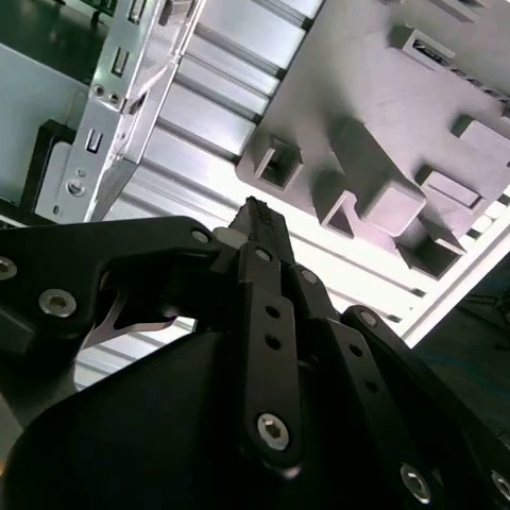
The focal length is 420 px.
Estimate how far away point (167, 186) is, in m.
0.386
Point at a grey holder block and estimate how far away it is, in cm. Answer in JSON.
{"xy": [422, 48], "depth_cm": 29.2}
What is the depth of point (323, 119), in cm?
34.2
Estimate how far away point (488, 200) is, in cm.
37.1
